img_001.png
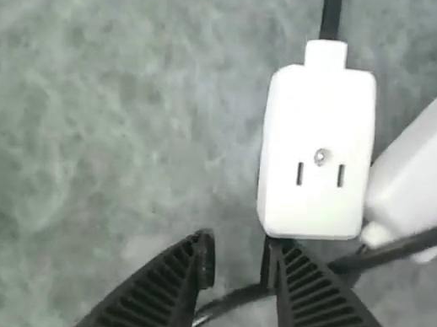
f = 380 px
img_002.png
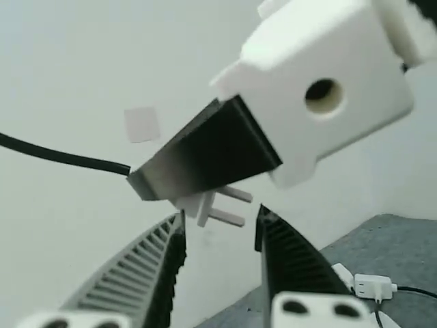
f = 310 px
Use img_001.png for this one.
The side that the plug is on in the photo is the right.
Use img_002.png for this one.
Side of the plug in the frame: right.
